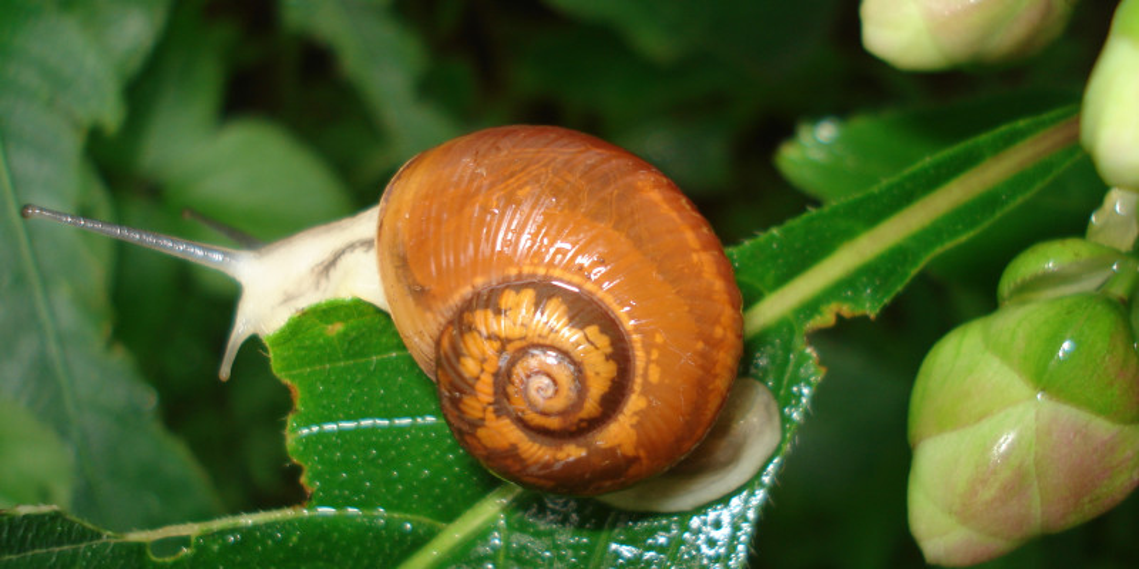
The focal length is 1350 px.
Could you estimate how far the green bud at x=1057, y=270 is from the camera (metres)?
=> approximately 0.102 metres
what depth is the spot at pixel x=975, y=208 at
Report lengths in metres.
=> approximately 0.113 metres
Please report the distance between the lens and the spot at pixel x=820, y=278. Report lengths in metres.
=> approximately 0.113 metres
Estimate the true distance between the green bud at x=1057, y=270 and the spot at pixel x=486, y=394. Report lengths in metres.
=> approximately 0.044 metres
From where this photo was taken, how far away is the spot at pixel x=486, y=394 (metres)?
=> approximately 0.099 metres
